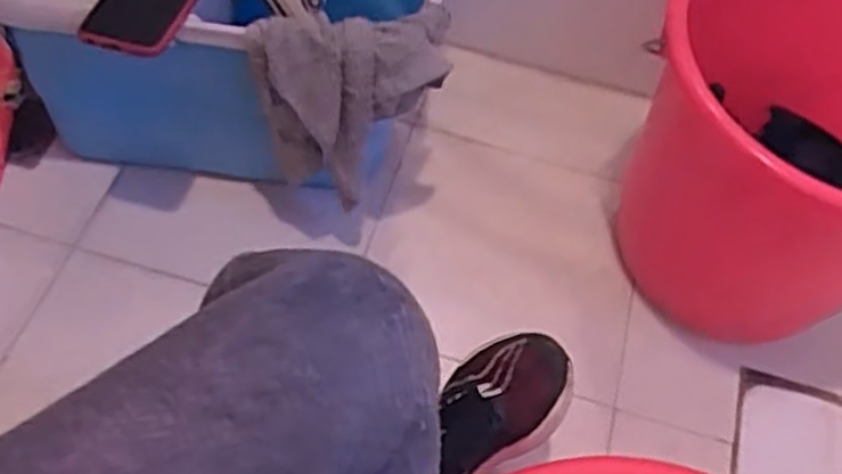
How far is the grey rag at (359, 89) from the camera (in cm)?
85.6
